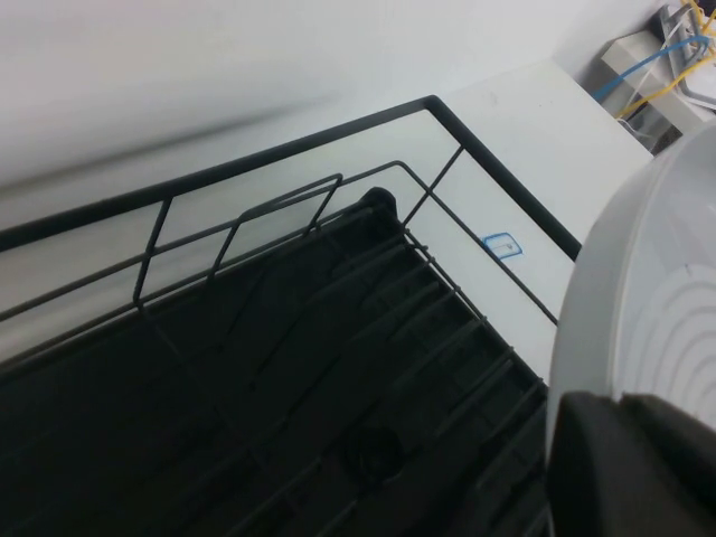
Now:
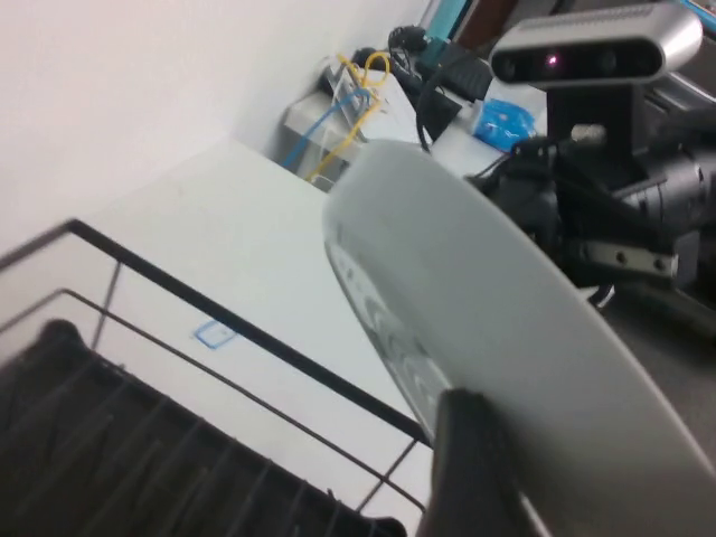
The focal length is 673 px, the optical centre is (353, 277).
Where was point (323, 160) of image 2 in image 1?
[632, 104]
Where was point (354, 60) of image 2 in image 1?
[699, 5]
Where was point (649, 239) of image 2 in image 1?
out of view
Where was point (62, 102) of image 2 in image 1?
out of view
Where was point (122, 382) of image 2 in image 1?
[421, 262]
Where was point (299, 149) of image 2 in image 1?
[610, 87]
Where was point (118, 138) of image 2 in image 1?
[467, 29]
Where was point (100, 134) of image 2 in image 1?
[456, 22]
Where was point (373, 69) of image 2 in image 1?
[713, 19]
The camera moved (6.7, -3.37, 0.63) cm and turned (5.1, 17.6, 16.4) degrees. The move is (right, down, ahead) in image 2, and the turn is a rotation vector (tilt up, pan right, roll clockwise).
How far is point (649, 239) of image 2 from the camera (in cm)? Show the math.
Same point in image 1: out of view, so can't triangulate
Estimated depth ≈ 26.7 cm
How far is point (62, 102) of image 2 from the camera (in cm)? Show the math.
Same point in image 1: out of view, so can't triangulate
Estimated depth ≈ 49.8 cm
